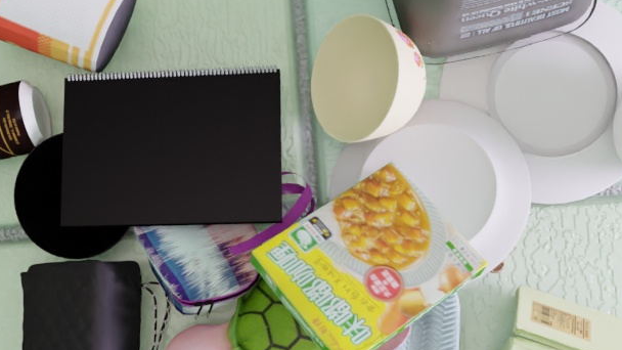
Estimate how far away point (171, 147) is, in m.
0.87
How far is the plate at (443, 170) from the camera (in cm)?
88.9
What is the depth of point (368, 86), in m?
0.85
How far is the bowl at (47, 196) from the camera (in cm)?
92.9
